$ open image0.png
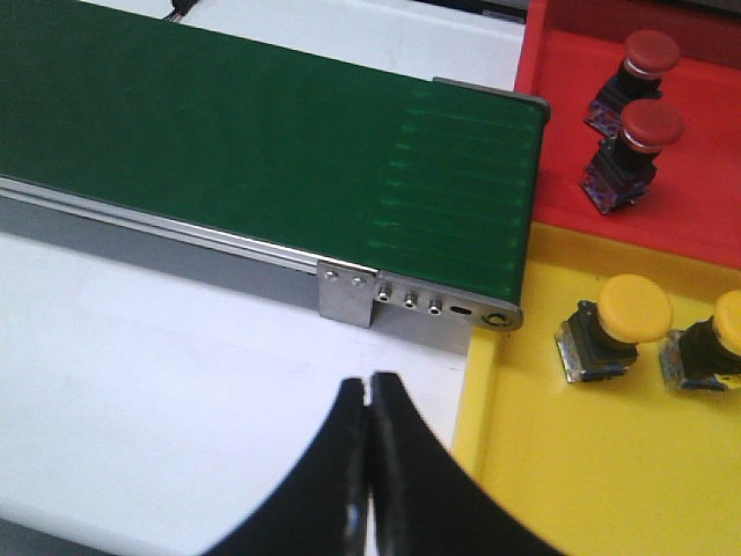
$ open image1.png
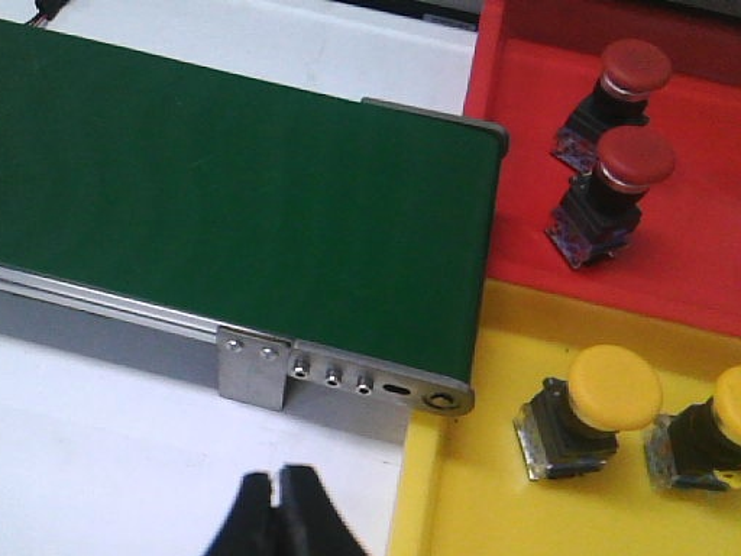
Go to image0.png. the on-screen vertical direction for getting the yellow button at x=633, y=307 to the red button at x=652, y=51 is up
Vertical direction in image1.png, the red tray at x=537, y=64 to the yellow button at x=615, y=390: down.
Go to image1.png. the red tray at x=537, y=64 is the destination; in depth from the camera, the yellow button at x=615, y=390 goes farther
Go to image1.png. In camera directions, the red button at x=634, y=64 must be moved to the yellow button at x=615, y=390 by 6 cm left, 17 cm down and 10 cm back.
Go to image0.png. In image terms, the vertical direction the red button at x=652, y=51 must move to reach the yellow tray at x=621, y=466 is down.
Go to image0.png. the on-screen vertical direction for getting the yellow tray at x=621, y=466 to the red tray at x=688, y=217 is up
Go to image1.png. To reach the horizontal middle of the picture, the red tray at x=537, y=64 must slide left.
